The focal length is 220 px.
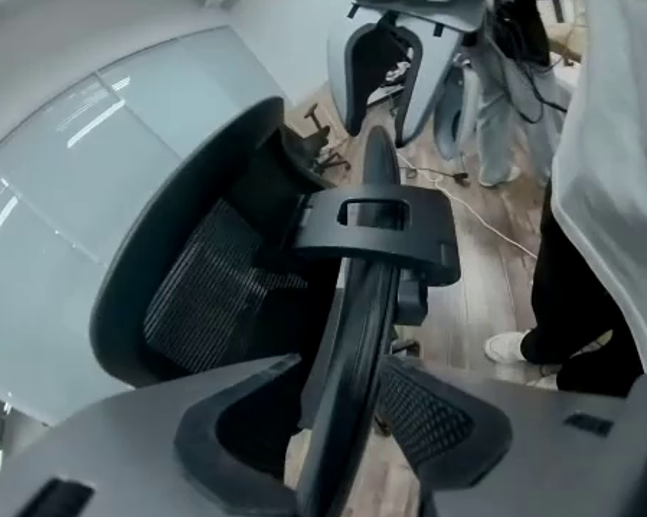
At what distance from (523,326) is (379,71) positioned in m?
0.998

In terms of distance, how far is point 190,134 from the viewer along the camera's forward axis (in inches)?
68.01

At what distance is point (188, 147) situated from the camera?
1701 mm

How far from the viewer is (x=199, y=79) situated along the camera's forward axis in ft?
5.894

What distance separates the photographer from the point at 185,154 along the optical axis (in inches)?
66.04

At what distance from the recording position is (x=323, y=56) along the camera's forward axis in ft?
7.856

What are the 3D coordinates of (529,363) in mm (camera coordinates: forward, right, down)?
(565, 763, 405)

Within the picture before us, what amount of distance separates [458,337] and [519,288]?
35.1 centimetres

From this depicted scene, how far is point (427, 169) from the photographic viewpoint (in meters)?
1.463

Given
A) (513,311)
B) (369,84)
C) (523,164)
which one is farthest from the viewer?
(523,164)

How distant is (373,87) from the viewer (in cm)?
16.8

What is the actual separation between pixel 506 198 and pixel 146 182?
2.478m

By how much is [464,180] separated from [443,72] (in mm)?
1424

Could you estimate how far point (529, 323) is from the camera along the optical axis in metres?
0.636

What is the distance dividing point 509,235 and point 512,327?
47.9cm

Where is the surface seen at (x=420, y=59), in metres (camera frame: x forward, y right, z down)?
(0.120, 0.070, -0.152)

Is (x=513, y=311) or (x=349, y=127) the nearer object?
(x=349, y=127)

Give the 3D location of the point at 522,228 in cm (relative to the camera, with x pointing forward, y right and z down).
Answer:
(84.2, 100.2, -15.4)

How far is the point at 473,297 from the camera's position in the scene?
0.834 m

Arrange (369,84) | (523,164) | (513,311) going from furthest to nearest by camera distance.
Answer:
(523,164) → (513,311) → (369,84)

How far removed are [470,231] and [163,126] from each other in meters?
2.482

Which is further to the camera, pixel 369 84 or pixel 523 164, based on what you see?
pixel 523 164

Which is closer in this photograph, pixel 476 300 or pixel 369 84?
pixel 369 84
